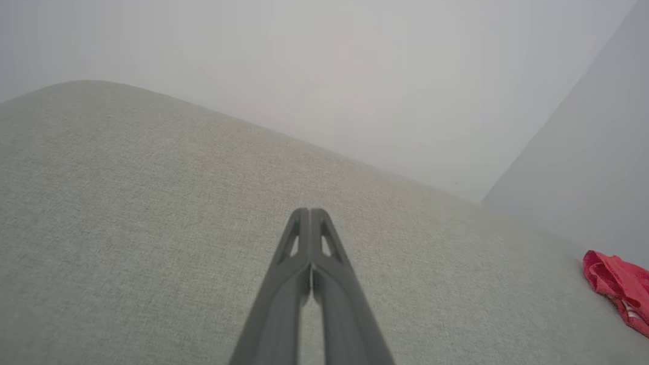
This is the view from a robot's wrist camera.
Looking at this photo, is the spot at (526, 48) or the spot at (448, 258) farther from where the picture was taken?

The spot at (526, 48)

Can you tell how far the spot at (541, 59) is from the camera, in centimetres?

65.6 centimetres

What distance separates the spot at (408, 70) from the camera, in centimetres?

67.3 centimetres

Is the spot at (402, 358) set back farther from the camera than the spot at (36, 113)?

No

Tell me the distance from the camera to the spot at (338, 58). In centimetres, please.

64.1 centimetres

